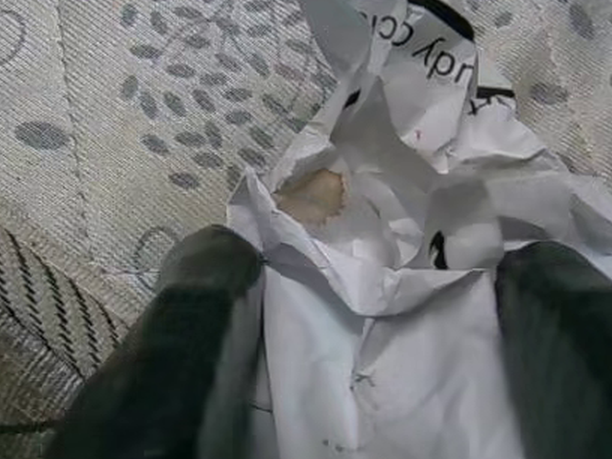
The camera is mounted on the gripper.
Prompt: Do you see a crumpled white paper anywhere?
Response: Yes.

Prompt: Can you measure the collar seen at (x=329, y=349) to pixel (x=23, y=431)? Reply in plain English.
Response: I can't find the collar in this picture.

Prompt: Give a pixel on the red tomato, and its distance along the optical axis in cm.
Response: No red tomato in view, so I can't say.

